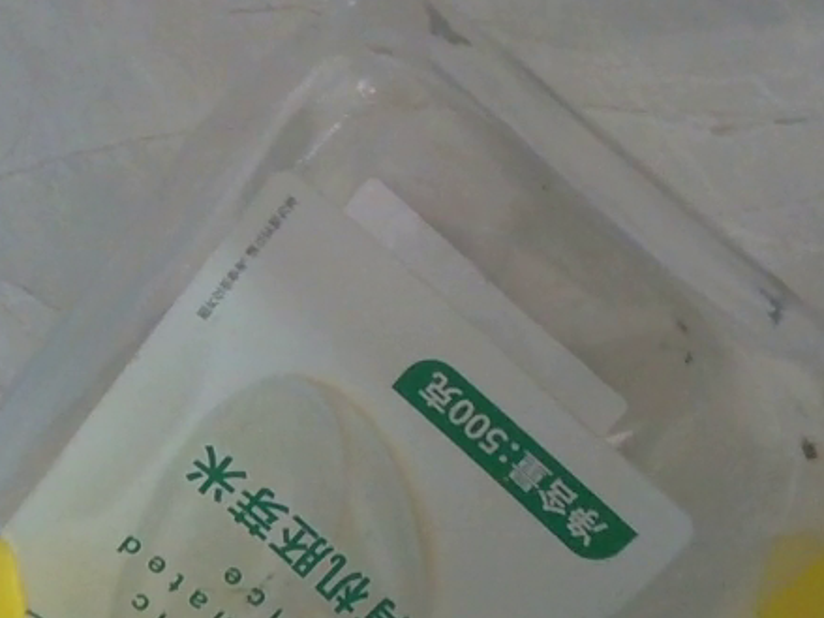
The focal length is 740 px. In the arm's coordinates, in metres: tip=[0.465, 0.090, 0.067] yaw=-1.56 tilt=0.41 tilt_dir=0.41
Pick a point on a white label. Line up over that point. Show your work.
White label: pixel (355, 502)
Going straight down, the gripper lands at: (387, 576)
Gap right in the image: about -0.004 m
Gap up in the image: about 0.011 m
Image right, in the arm's axes = (cos(yaw), sin(yaw)) = (cos(-1.56), sin(-1.56)) = (0.011, -1.000)
Image up, in the arm's axes = (-sin(yaw), cos(yaw)) = (1.000, 0.011)
Move = gap right * image right + gap up * image up = -0.004 * (0.011, -1.000) + 0.011 * (1.000, 0.011) = (0.011, 0.004) m
Target = tip + move = (0.465, 0.090) + (0.011, 0.004) = (0.476, 0.094) m
Length of the move = sqrt(0.011^2 + 0.004^2) = 0.012 m
Lined up to begin with (within 0.02 m)? 0.012 < 0.02, so yes
